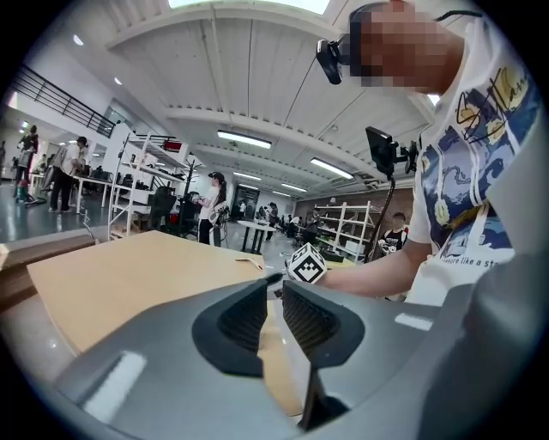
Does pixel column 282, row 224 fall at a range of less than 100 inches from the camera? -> no
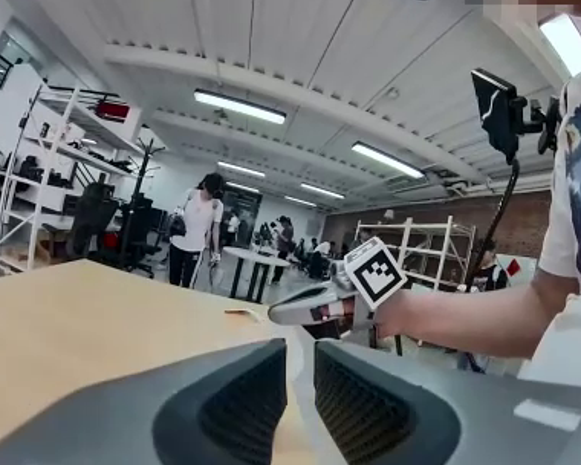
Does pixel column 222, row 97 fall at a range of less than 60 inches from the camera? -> no
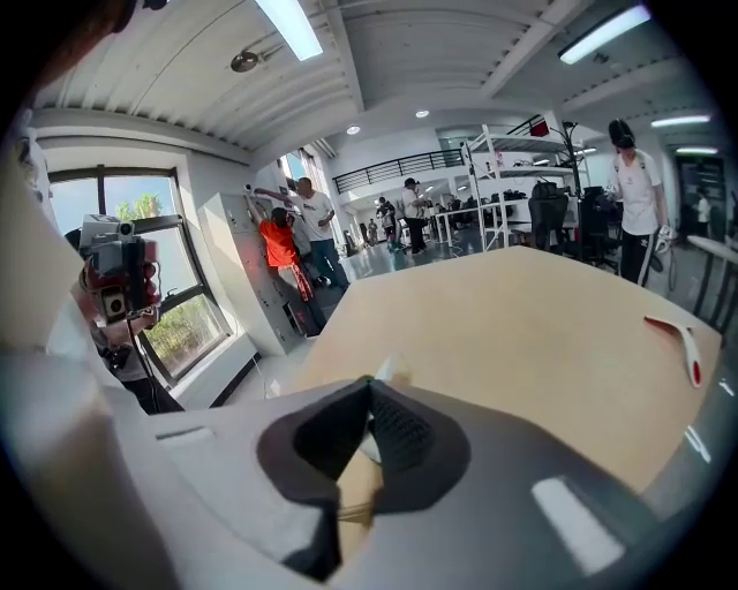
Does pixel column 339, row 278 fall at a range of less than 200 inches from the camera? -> yes
